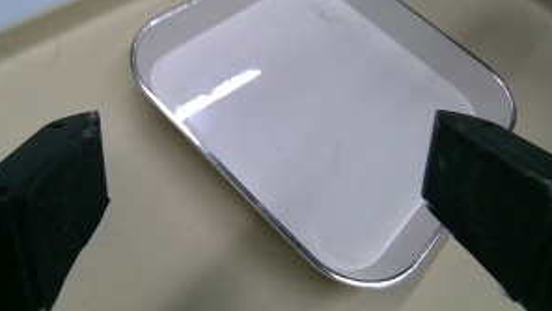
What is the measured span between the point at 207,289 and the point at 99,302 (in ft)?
0.12

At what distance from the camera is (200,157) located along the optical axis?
0.17 metres

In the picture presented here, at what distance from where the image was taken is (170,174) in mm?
166

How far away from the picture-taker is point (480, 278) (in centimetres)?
18.4

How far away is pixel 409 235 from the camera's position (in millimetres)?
184

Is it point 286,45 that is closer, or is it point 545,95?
point 286,45

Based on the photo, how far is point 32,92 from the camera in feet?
0.54

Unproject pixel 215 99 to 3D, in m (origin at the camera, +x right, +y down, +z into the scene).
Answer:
(-0.029, -0.027, 0.189)

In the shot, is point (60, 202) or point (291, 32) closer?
point (60, 202)

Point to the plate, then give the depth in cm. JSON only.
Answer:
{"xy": [310, 114], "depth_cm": 20.0}

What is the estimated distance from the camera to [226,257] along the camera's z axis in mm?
157

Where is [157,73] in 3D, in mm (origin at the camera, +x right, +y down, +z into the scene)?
(-57, -39, 187)

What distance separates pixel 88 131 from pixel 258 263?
3.68 inches

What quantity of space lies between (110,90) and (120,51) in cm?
2.4

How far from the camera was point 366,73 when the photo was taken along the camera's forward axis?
0.22 m

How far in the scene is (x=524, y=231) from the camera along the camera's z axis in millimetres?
78

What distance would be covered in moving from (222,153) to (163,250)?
0.05 meters

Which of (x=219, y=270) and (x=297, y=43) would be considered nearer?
(x=219, y=270)
